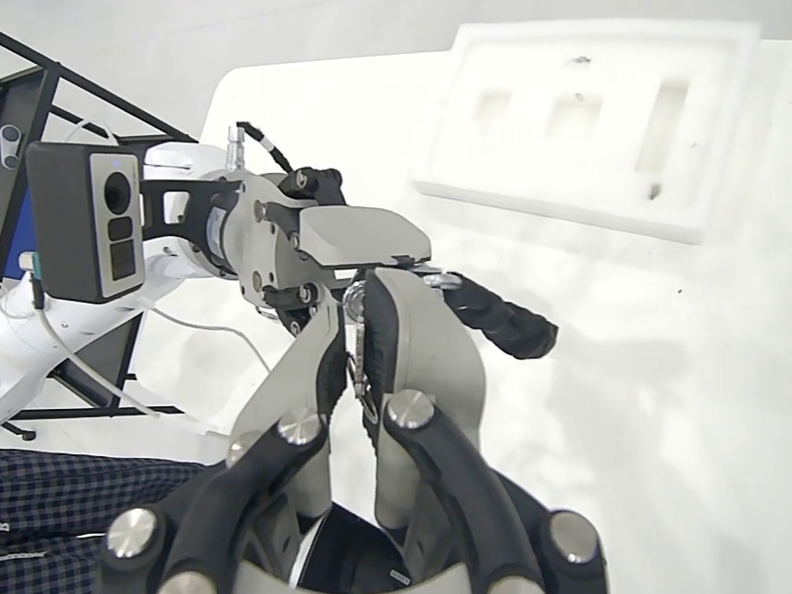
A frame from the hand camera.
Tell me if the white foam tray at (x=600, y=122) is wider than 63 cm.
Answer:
No
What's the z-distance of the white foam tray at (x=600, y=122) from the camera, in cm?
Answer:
43.7 cm
